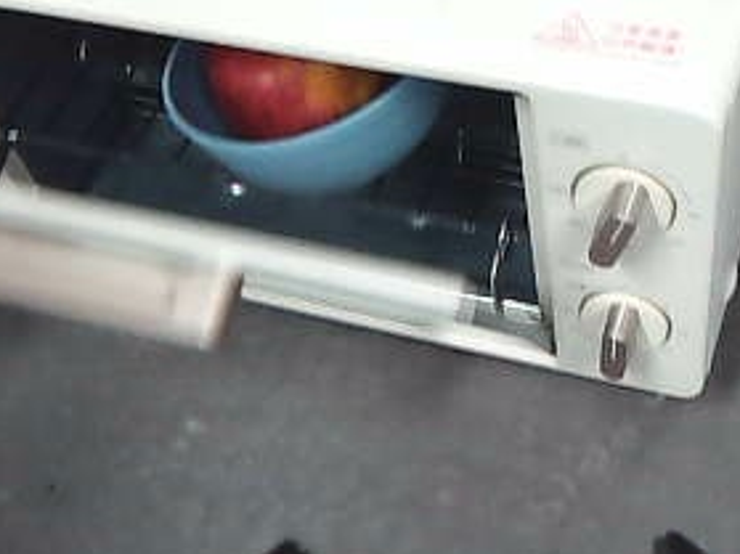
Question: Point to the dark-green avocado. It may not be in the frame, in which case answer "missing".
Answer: missing

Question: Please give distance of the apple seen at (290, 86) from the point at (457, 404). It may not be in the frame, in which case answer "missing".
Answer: 0.173 metres

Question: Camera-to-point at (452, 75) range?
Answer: 0.389 metres

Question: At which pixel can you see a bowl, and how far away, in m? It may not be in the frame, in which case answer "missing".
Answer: (301, 147), 0.460 metres

